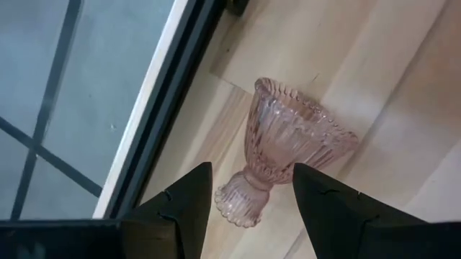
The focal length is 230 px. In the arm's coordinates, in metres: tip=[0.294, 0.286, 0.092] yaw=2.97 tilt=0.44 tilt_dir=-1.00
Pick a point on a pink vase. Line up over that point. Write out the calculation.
Pink vase: at (295, 133)
Where the gripper would land: (266, 161)
Offset right in the picture ~ 0.017 m
Offset up in the picture ~ 0.017 m
Picture right, in the arm's axes = (cos(yaw), sin(yaw)) = (cos(2.97), sin(2.97)) = (-0.985, 0.171)
Picture up, in the arm's axes = (-sin(yaw), cos(yaw)) = (-0.171, -0.985)
Move = offset right * picture right + offset up * picture up = 0.017 * (-0.985, 0.171) + 0.017 * (-0.171, -0.985) = (-0.020, -0.014) m
Goal = tip + move = (0.294, 0.286) + (-0.020, -0.014) = (0.274, 0.272) m
Distance to move = sqrt((-0.020)**2 + (-0.014)**2) = 0.024 m
Lined up to begin with (within 0.02 m)? 0.024 >= 0.02, so no
